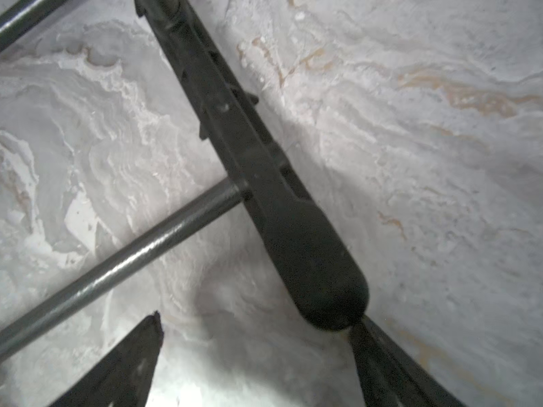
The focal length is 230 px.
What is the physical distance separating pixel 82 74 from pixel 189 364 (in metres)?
0.183

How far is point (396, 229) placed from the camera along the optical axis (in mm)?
107

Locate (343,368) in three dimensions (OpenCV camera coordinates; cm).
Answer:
(3.0, 6.5, 10.0)

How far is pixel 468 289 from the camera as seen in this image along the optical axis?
100 mm

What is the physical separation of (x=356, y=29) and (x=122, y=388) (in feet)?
0.591

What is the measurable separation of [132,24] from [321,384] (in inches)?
8.91

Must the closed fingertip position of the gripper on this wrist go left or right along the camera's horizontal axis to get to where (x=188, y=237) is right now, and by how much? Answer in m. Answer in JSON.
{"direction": "left", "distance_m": 0.039}

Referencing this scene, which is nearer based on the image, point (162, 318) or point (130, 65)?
point (162, 318)

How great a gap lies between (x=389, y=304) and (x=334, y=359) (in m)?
0.032

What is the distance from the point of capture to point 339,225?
4.33 inches

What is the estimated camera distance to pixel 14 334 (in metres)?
0.109

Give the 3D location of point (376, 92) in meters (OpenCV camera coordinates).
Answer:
(0.053, -0.053, 0.119)

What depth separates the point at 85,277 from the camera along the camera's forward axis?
11.1 centimetres

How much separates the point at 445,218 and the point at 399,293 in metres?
0.037

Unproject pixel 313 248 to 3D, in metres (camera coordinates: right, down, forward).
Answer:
(0.014, 0.014, 0.079)

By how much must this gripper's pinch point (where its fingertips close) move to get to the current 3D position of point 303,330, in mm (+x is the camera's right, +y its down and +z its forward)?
(20, 4, 8)

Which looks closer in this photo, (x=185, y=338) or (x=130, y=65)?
(x=185, y=338)

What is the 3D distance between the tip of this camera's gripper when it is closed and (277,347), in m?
0.016

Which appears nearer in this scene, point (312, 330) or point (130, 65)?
point (312, 330)

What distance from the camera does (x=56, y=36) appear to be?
0.514ft

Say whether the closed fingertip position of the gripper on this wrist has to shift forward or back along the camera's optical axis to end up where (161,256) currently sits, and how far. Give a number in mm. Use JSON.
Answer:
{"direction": "forward", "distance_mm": 22}

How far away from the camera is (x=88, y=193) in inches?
5.11

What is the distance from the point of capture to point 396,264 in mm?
104

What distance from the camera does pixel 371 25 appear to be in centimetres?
12.6
